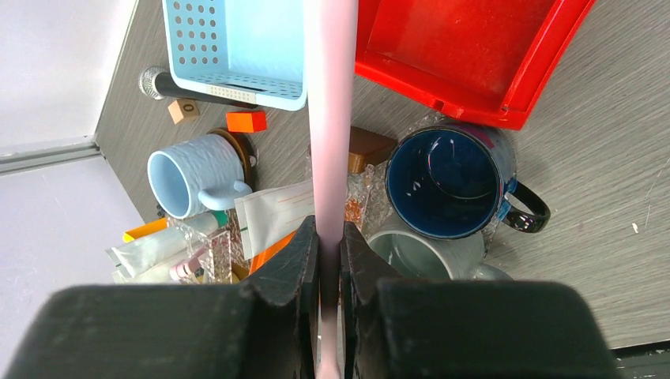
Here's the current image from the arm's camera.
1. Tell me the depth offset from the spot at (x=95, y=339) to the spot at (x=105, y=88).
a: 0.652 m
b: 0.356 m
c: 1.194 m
a
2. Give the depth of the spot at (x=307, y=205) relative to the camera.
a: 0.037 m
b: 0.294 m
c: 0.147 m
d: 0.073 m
b
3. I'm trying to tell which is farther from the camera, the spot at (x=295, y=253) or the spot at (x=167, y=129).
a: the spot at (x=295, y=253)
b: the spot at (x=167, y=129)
b
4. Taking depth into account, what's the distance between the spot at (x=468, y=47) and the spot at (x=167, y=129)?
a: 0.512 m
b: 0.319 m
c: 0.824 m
a
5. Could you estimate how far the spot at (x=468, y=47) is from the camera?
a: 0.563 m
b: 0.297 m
b
